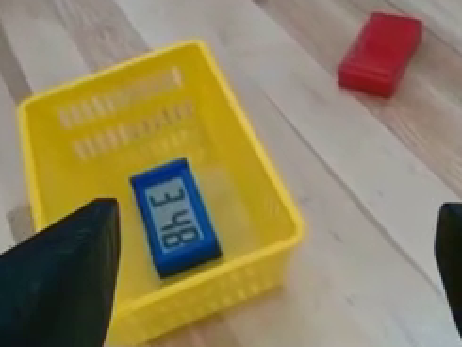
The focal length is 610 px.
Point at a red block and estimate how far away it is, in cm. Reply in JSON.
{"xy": [379, 53], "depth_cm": 38.7}
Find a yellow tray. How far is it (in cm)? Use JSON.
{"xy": [149, 112], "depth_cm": 37.0}
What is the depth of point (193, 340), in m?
0.30
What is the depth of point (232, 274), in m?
0.27
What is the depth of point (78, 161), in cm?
37.1
